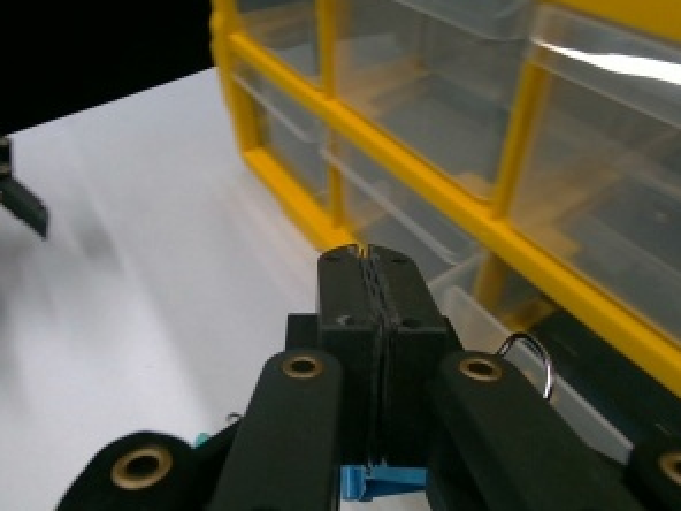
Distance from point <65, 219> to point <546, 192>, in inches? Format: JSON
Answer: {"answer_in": 14.6}
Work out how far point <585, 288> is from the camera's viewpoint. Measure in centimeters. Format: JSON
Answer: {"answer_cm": 17.3}
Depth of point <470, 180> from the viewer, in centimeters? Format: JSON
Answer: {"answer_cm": 20.2}
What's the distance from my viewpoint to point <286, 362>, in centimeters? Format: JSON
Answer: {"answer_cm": 7.4}
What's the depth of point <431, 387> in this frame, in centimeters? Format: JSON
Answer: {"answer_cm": 7.7}
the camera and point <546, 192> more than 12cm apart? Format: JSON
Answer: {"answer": true}
